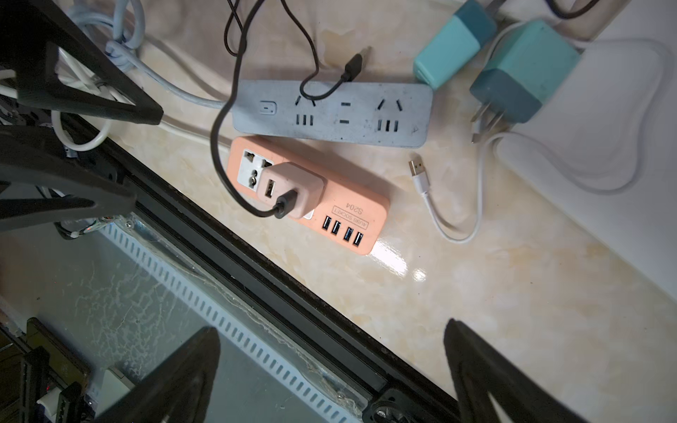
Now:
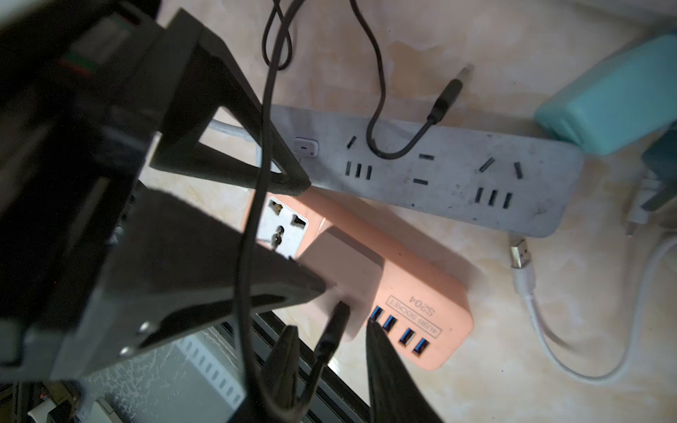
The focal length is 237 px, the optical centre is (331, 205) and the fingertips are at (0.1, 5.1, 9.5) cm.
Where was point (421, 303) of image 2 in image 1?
[353, 206]
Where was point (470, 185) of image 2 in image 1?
[374, 119]
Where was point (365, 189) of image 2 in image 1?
[310, 132]
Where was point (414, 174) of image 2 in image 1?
[340, 117]
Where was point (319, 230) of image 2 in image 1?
[279, 163]
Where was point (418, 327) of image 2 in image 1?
[354, 224]
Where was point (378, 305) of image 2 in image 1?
[327, 215]
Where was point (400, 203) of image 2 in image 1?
[333, 138]
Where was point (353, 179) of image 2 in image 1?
[302, 126]
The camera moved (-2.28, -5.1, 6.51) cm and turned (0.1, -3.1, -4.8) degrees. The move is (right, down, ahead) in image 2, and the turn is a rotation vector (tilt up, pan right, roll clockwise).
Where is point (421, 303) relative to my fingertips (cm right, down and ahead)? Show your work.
In image 1: (353, 206)
Lens distortion: small
Without the rotation = (353, 206) rotated by (-0.1, 3.1, 4.8) degrees = (366, 209)
Parallax in y = 209 − 303 = -94 px
Pixels from centre = 209 − 205 = 4 px
Depth = (focal length × move down − pixels from centre × move ahead) / parallax = (237 × (-5.1) − 4 × 6.51) / (-94) = (-1208.7 − 26.04) / (-94) = -1234.74 / (-94) = 13.1 cm
Right of the camera ≈ 5.0 cm
Down from the camera ≈ 5.1 cm
Offset = (right, down, depth) − fingertips = (5.0, 5.1, 13.1) − (0.1, 5.1, 9.5) = (4.9, 0.0, 3.6) cm
Between the fingers? no
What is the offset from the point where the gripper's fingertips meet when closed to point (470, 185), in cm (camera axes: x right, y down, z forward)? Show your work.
In image 1: (374, 119)
Lens distortion: small
Without the rotation = (374, 119) rotated by (-0.1, 3.1, 4.8) degrees = (394, 123)
Parallax in x = 394 − 470 = -76 px
Pixels from centre = 394 − 331 = 63 px
Depth = (focal length × move right − pixels from centre × move ahead) / parallax = (237 × (-2.28) − 63 × 6.51) / (-76) = (-540.36 − 410.13) / (-76) = -950.49 / (-76) = 12.5 cm
Right of the camera = (x − centre x) × depth / focal length = (470 − 331) × 12.5 / 237 = 7.3 cm
Down from the camera = (y − centre y) × depth / focal length = (185 − 205) × 12.5 / 237 = -1.1 cm
Offset = (right, down, depth) − fingertips = (7.3, -1.1, 12.5) − (0.1, 5.1, 9.5) = (7.2, -6.2, 3.0) cm
Between the fingers? no
